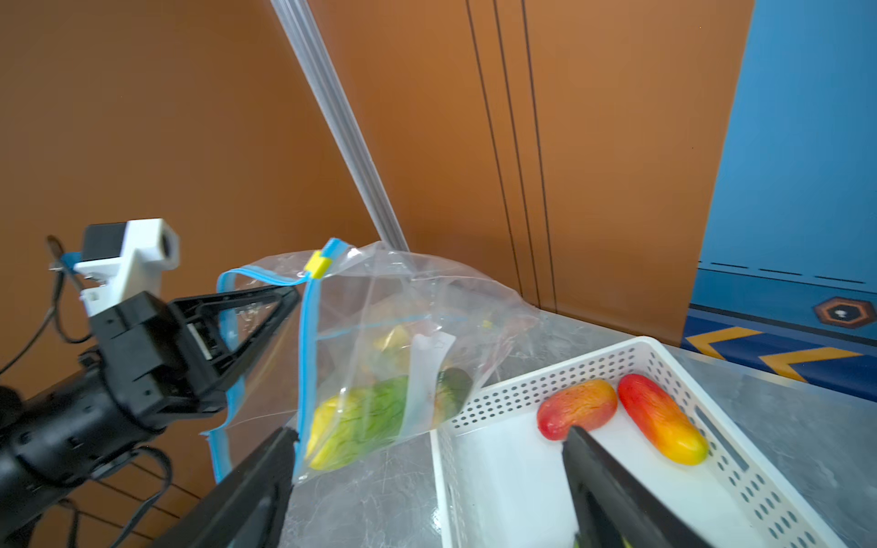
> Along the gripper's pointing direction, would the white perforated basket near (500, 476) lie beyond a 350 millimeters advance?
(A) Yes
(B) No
B
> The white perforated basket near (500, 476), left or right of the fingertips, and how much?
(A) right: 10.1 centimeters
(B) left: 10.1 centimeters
A
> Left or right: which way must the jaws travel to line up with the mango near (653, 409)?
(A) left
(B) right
B
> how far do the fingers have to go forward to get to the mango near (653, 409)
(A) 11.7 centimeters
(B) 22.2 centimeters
B
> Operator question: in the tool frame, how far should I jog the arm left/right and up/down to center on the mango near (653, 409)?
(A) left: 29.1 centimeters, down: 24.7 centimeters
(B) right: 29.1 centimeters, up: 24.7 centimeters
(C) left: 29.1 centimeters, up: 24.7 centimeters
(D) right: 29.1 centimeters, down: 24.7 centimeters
D
